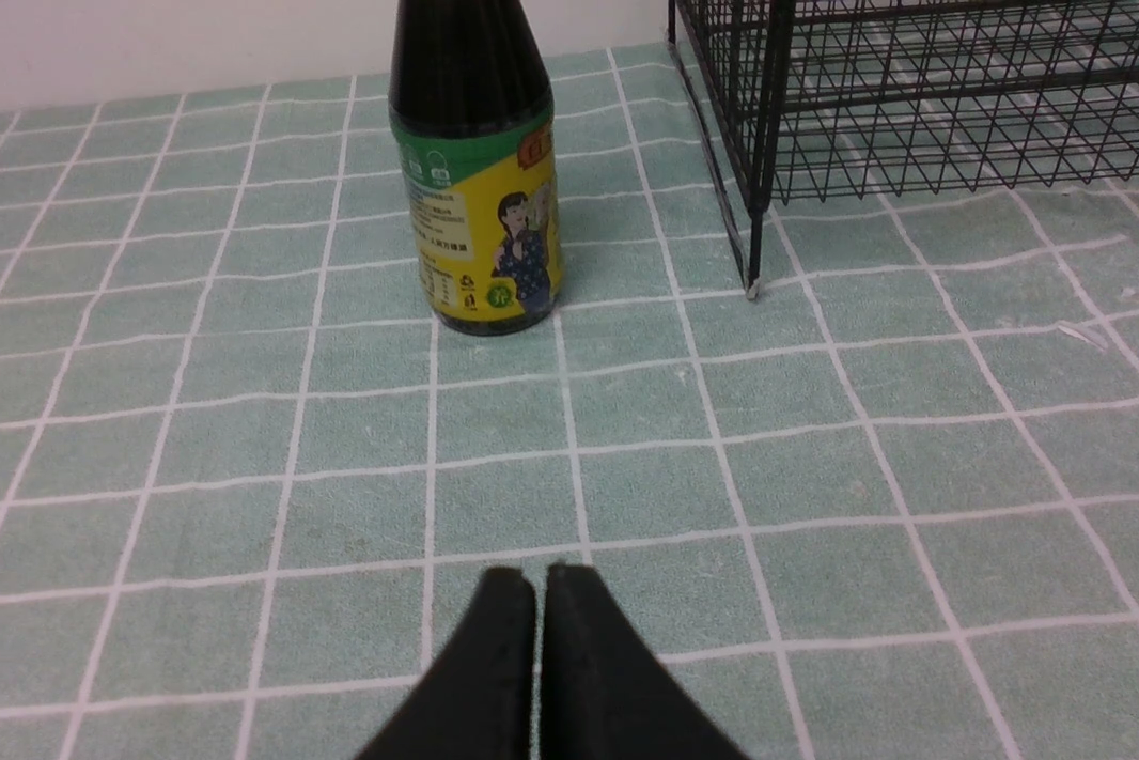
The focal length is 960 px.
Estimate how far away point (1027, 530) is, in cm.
28.7
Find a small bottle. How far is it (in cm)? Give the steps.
Pixel: (472, 108)
Endpoints: (402, 170), (552, 161)
Size in pixels = √((552 − 402)² + (170 − 161)²) = 150 px
Physical size ≈ 5.3 cm
Distance = focal length × physical size / size in pixels = 960 × 5.3 / 150 = 33.9 cm
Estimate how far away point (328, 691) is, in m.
0.265
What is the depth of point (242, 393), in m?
0.359
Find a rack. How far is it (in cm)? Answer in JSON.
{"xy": [847, 76], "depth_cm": 50.0}
